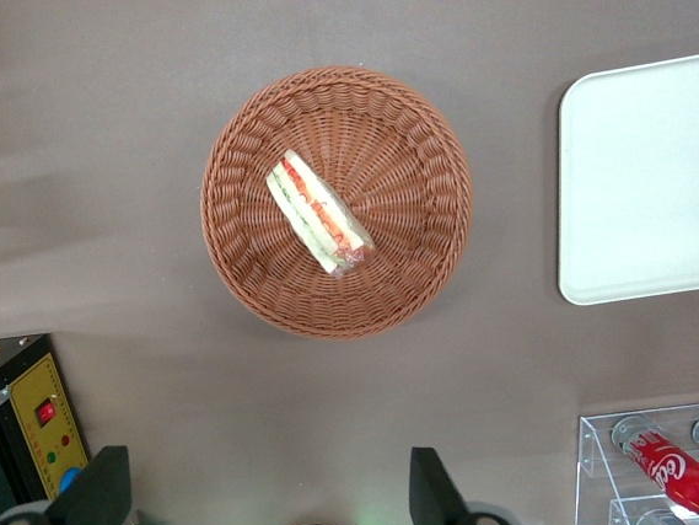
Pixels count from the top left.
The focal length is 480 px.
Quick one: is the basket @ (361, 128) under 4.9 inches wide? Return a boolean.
False
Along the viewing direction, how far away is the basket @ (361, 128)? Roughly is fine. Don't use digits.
Twenty-one inches
